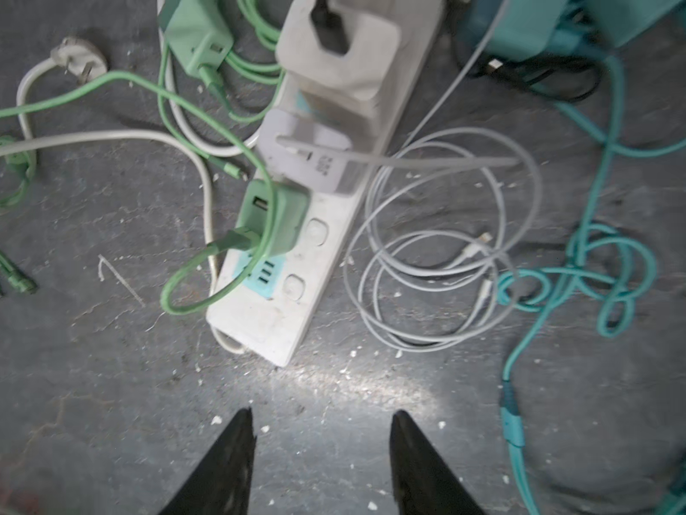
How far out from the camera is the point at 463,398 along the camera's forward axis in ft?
0.752

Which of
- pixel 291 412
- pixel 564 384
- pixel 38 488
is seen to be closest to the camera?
pixel 564 384

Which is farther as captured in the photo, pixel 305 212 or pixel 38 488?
pixel 38 488

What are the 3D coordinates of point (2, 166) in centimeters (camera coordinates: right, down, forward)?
(-37.0, -9.3, 28.6)

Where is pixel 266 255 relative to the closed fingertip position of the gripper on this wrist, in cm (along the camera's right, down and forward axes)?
(-3.7, -5.2, 7.1)

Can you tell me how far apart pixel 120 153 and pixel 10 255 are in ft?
0.644

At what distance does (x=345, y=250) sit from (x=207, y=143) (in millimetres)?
145

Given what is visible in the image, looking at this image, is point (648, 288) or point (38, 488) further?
point (38, 488)

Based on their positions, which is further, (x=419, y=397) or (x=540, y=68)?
(x=419, y=397)

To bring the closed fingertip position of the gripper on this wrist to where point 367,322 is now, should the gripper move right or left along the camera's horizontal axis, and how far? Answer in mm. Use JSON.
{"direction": "right", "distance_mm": 26}

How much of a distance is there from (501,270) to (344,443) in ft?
0.609

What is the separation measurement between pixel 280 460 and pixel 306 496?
3.9 centimetres

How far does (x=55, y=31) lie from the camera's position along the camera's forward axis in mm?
255

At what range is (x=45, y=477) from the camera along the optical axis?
13.11 inches

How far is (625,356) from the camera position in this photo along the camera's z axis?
20.7 centimetres

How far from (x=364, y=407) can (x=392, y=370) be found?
4.1 cm

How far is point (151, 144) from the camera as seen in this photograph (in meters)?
0.251

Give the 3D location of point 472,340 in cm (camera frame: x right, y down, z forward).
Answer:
(9.6, 5.8, 22.4)

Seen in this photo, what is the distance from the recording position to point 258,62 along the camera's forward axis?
22.8 centimetres

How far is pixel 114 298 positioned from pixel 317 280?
8.98 inches

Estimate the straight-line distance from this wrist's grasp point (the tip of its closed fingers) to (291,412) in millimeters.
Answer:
188

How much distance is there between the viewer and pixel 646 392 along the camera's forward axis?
20.8 centimetres

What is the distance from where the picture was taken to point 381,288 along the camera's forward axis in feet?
0.758

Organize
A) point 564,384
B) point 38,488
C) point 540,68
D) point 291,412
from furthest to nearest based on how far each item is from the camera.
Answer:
point 38,488 > point 291,412 > point 564,384 > point 540,68

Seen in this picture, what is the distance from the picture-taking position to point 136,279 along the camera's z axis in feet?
0.891

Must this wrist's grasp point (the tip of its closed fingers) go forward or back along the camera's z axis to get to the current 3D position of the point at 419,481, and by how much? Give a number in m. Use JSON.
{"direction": "back", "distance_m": 0.018}

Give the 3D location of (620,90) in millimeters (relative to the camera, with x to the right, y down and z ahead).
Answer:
(164, -93, 185)
